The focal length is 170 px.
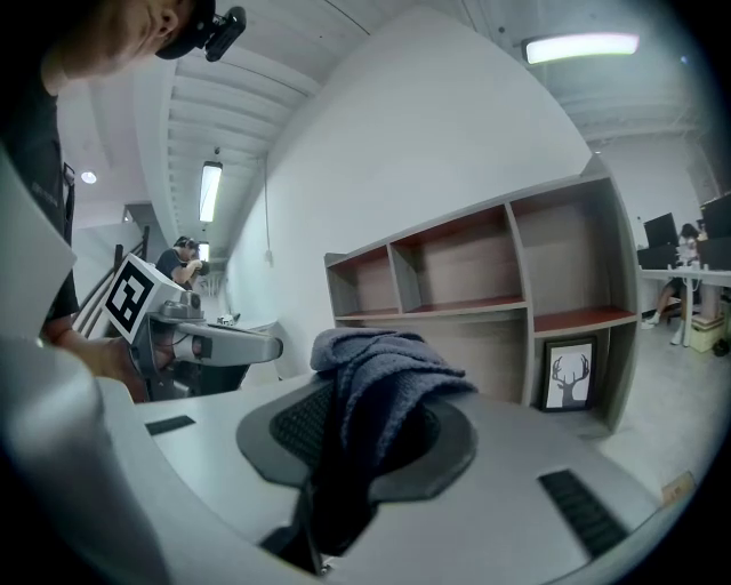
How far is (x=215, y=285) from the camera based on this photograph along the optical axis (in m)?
4.659

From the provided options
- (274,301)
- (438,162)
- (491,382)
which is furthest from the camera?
(274,301)

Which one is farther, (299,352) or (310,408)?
(299,352)

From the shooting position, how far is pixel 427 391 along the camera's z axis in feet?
0.211

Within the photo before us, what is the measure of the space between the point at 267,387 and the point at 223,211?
3.549 m

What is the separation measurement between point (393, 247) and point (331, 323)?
600 millimetres

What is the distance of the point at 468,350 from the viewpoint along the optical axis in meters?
0.471

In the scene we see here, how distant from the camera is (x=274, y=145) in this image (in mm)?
1423

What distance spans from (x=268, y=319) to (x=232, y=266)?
2.386 meters

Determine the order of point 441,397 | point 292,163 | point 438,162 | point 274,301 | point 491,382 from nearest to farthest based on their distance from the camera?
1. point 441,397
2. point 491,382
3. point 438,162
4. point 292,163
5. point 274,301

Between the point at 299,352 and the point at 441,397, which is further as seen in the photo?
the point at 299,352

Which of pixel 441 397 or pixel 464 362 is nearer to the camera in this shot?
pixel 441 397

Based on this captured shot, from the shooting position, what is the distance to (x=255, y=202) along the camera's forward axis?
5.993 feet

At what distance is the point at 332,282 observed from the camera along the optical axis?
70.4 centimetres

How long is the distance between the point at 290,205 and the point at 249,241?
128.5 cm

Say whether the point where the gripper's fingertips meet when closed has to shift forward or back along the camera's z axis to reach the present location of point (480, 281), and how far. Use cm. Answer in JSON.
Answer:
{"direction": "forward", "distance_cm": 33.4}

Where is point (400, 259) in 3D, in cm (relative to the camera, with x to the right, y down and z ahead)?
(11.2, -8.4, 50.9)

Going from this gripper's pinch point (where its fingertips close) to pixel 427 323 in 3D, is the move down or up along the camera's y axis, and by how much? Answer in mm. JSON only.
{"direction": "down", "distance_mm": 70}

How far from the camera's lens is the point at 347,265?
2.371 ft

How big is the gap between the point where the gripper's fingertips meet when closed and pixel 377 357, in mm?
29

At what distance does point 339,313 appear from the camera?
0.703 m

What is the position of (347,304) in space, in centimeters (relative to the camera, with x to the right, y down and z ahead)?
(-6.6, 7.2, 74.1)

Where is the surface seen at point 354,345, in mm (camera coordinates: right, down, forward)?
(-5, 33, 96)

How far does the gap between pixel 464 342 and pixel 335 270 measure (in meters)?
0.552

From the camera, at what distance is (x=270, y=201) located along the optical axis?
1.463 meters

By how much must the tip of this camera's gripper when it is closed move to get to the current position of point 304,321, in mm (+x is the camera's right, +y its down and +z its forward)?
(-397, 180, 1036)

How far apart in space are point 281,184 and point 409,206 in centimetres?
126.1
